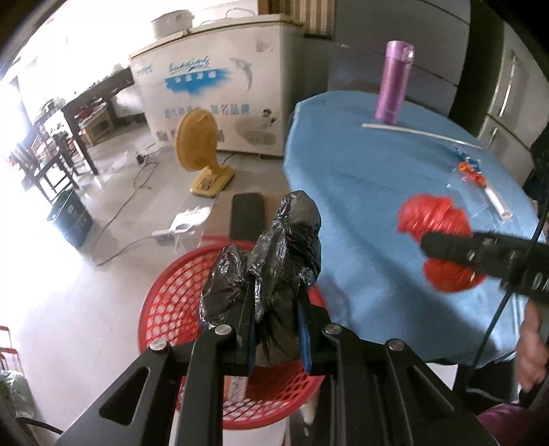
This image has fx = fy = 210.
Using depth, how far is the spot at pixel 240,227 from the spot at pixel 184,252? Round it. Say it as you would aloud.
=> twenty-two inches
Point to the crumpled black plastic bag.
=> 275,254
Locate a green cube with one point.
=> can't see any green cube
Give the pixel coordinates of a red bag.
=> 436,220
